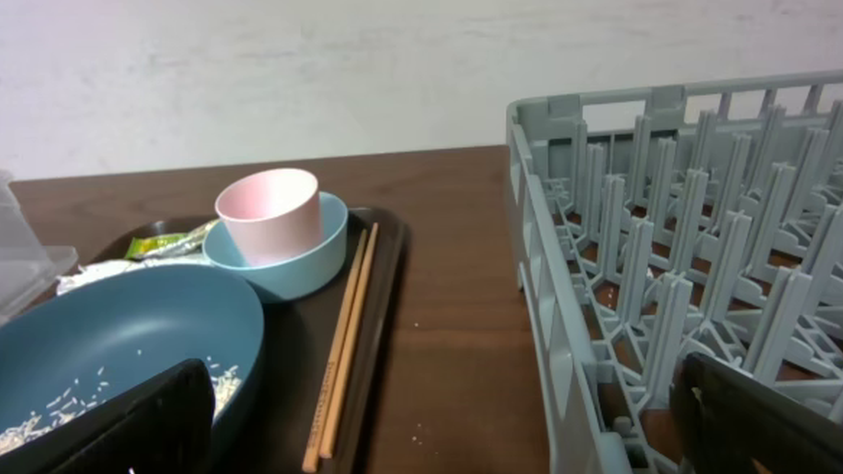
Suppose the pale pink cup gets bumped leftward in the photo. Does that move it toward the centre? no
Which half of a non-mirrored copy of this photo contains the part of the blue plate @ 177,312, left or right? left
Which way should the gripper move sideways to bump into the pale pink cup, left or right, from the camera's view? left
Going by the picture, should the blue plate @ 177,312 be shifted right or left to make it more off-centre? left
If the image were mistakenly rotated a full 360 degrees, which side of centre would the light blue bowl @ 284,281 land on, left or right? left
